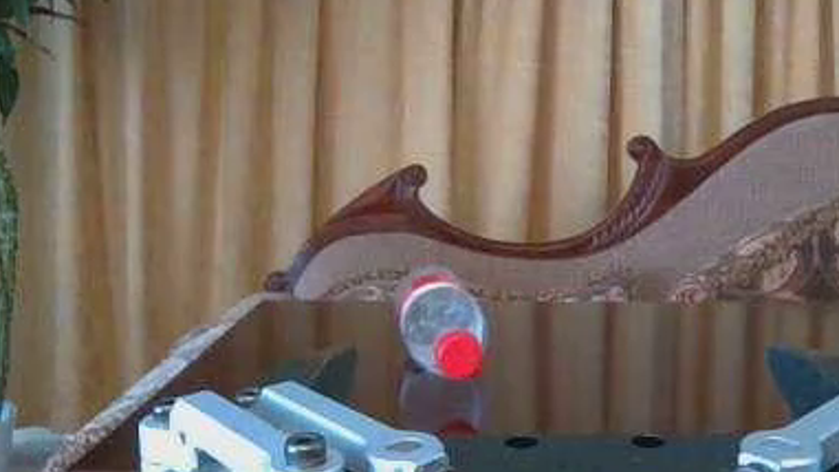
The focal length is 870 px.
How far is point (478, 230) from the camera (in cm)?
261.3
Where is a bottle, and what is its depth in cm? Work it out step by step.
Location: (441, 318)
Edges: (399, 323), (485, 323)
Span in the image = 485 - 399 = 86 px
Physical span ≈ 6.6 cm
Distance from the camera = focal length · physical span / span in the image = 870 · 6.6 / 86 = 66.8 cm
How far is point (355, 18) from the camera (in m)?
2.576
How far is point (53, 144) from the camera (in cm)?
248.5
